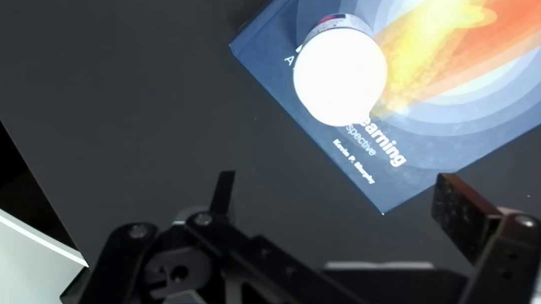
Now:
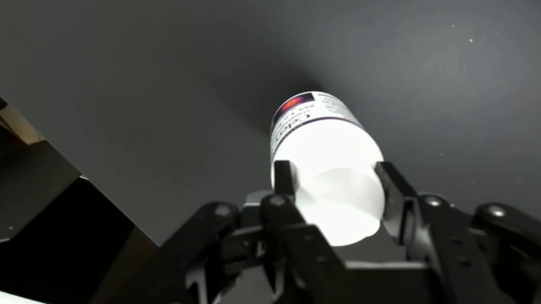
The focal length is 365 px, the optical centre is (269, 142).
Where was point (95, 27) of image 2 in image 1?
[19, 6]
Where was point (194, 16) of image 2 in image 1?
[88, 29]
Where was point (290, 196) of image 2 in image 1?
on the gripper
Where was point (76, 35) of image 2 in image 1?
[5, 5]
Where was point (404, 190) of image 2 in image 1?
on the gripper
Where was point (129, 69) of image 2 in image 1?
[36, 42]
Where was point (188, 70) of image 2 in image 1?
[76, 60]
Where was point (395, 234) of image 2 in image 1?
on the gripper
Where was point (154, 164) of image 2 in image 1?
[37, 110]
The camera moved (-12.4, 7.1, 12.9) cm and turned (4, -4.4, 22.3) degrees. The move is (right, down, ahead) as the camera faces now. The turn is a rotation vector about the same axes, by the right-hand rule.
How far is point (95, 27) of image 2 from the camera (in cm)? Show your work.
Same point in image 1: (19, 6)
Lens distortion: small
With the camera's turn undone = (19, 6) rotated by (-4, 4.4, -22.3) degrees = (35, 132)
Disparity in y = 132 - 27 = 105 px
Pixels from centre = 132 - 142 = -10 px
Depth = (focal length * move down - pixels from centre * move ahead) / disparity = (365 * 7.1 - (-10) * 12.9) / 105 = (2591.5 - (-129)) / 105 = 2720.5 / 105 = 25.9 cm
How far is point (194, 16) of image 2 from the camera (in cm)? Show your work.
Same point in image 1: (88, 29)
Lens distortion: small
With the camera's turn undone = (88, 29) rotated by (-4, 4.4, -22.3) degrees = (100, 127)
Disparity in y = 127 - 16 = 111 px
Pixels from centre = 127 - 142 = -15 px
Depth = (focal length * move down - pixels from centre * move ahead) / disparity = (365 * 7.1 - (-15) * 12.9) / 111 = (2591.5 - (-193.5)) / 111 = 2785 / 111 = 25.1 cm
